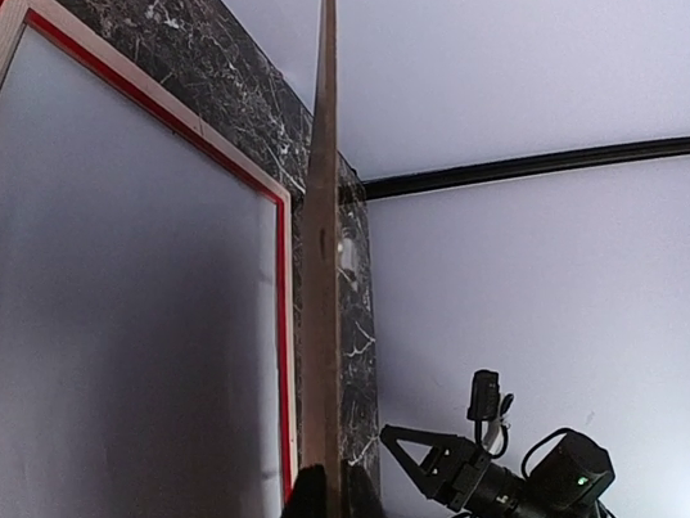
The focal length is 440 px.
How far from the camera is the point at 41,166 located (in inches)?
7.34

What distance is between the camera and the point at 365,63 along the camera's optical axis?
54.7cm

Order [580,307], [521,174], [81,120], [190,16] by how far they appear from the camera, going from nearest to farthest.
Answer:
[81,120] < [190,16] < [580,307] < [521,174]

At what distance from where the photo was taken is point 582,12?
0.439 metres

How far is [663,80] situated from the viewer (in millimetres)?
556

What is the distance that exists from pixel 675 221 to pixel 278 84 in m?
0.801

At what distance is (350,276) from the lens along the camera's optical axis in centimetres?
68.9

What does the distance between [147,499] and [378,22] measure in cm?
52.1

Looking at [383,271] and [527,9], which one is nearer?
[527,9]

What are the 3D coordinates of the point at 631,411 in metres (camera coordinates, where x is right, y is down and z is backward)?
(0.540, 0.287, -0.675)

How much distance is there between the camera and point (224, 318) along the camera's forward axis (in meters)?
0.342

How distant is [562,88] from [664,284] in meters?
0.439

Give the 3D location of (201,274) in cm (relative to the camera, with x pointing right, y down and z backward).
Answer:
(-10.8, 1.2, -31.9)

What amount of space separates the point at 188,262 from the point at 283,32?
1.046 feet

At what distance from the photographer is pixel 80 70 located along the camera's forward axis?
20.9cm

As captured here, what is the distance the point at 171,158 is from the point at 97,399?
0.574ft

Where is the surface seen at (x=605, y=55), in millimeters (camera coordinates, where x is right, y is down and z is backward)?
(383, -290, -517)

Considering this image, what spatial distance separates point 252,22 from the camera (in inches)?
17.64

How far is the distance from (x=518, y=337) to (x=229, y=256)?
24.23 inches

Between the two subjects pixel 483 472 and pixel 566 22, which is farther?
pixel 566 22

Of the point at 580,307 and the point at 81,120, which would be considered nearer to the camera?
the point at 81,120

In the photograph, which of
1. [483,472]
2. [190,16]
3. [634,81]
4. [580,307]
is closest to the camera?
[190,16]

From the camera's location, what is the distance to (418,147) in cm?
78.4
